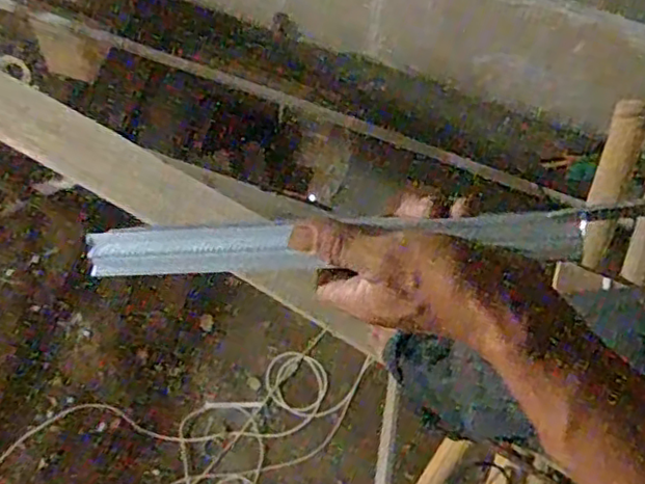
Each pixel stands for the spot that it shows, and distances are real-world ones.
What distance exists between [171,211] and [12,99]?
364mm

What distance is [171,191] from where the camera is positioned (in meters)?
1.209

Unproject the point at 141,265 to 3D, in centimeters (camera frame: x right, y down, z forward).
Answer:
(-11.0, 1.4, 40.6)

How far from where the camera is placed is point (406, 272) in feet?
1.089

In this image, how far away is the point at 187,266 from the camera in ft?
1.308

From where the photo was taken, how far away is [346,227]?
0.360m

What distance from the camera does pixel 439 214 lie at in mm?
381

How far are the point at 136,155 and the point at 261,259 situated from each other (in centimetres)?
91.0

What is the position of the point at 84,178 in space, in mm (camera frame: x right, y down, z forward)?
(-439, -118, 1227)

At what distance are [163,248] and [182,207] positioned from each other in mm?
825

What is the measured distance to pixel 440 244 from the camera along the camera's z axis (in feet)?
1.130

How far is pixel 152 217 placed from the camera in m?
1.202

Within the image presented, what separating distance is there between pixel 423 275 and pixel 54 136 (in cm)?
108.8

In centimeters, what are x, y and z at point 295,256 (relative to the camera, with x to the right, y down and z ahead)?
(-1.6, 0.8, 38.2)

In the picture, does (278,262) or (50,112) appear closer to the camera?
(278,262)

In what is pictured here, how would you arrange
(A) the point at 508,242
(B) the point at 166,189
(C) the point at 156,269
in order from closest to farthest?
(A) the point at 508,242 → (C) the point at 156,269 → (B) the point at 166,189

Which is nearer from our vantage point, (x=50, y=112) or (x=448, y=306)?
(x=448, y=306)

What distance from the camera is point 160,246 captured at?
1.324 ft

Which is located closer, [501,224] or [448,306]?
[448,306]

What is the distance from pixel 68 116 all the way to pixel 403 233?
1081 mm

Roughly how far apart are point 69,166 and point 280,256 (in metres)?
0.968

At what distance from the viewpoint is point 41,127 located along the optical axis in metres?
1.241

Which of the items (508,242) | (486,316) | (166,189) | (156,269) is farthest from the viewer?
(166,189)
